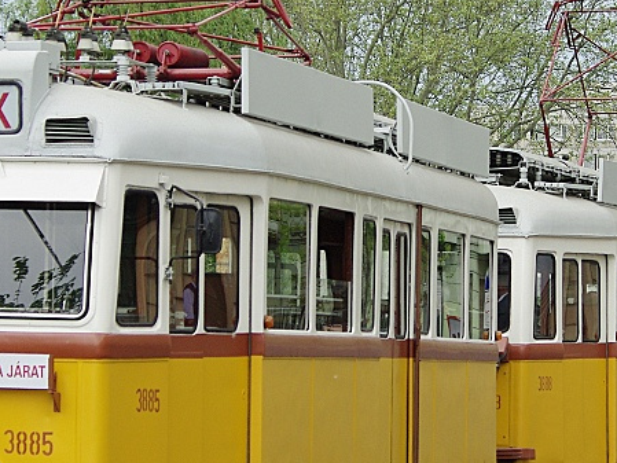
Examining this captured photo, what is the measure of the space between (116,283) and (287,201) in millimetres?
1701

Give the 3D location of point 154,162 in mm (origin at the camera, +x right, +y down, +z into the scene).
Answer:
(-861, -385, 11440)

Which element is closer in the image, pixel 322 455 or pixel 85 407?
pixel 85 407

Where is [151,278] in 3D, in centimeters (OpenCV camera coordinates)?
(-88, 26, 1144)

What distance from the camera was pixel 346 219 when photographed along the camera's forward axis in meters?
13.4

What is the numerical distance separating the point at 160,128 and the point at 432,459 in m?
4.69

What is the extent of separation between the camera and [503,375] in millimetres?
18167

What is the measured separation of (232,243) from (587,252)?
25.0 ft

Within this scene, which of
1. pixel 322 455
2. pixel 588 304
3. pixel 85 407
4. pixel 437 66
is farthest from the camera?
pixel 437 66

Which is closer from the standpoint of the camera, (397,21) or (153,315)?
(153,315)

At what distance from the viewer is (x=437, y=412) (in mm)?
15260

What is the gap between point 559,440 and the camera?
1834cm

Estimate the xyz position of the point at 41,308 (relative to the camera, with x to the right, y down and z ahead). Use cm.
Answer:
(-145, 42, 1116)

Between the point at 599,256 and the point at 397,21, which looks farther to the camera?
the point at 397,21

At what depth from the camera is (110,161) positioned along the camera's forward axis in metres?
11.3

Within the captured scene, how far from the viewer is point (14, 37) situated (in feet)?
39.9

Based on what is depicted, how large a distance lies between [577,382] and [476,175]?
3022 millimetres

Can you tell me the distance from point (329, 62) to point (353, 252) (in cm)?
2644

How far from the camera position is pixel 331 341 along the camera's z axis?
13128 mm

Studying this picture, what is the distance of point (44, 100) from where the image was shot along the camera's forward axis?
11.4 m

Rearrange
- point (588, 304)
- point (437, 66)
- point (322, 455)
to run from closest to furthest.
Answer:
point (322, 455), point (588, 304), point (437, 66)

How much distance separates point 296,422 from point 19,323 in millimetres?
2144

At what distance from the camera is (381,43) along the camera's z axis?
3994 centimetres
